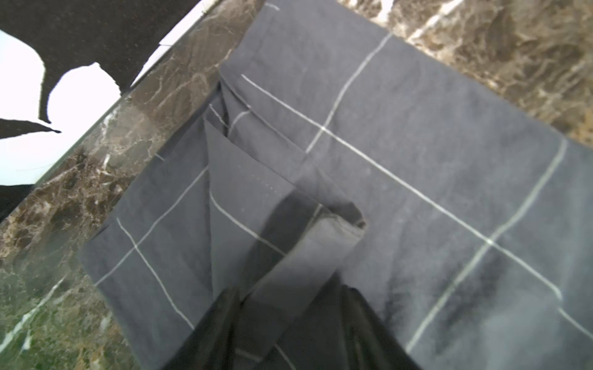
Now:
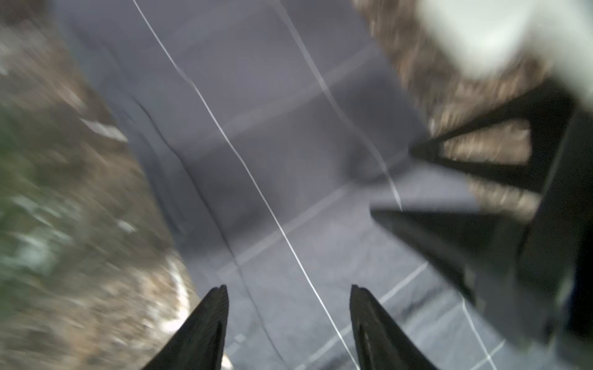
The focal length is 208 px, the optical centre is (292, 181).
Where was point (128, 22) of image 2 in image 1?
[134, 248]
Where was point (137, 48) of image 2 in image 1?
[149, 282]
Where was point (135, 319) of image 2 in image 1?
out of view
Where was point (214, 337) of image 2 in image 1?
on the gripper
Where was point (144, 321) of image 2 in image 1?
out of view
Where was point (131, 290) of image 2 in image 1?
out of view
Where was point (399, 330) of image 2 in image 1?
on the gripper
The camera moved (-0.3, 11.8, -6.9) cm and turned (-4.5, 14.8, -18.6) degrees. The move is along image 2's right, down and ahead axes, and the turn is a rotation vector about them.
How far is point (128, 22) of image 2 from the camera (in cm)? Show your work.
Match in image 1: (134, 248)
Lens distortion: small, but non-square pixels can throw off triangulation
Estimated depth ≈ 17.6 cm
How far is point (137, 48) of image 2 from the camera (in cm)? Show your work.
Match in image 1: (149, 282)
Lens distortion: small, but non-square pixels can throw off triangulation
Estimated depth ≈ 17.4 cm
